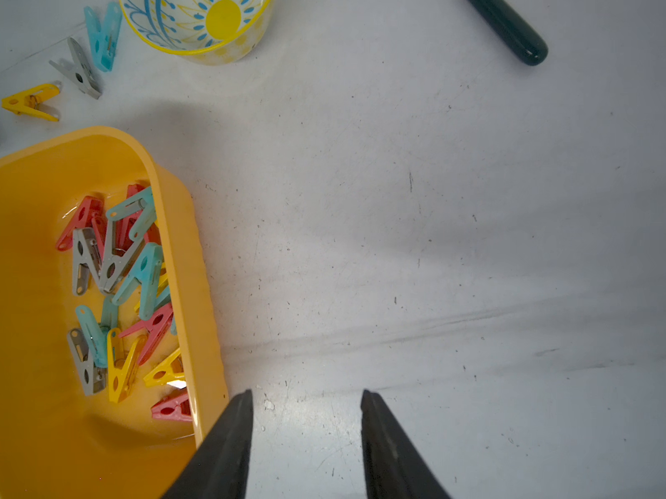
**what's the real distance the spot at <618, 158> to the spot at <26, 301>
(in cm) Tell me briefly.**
Close to 46.3 centimetres.

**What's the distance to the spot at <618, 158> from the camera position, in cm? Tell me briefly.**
About 21.5 centimetres.

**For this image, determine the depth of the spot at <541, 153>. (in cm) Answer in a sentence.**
It's 21.8 centimetres away.

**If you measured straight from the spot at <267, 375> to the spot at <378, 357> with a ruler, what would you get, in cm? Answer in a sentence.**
I get 9.0 centimetres.

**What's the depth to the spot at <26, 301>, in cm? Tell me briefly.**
Looks like 20.9 centimetres.

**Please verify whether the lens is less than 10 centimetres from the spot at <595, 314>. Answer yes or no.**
No.

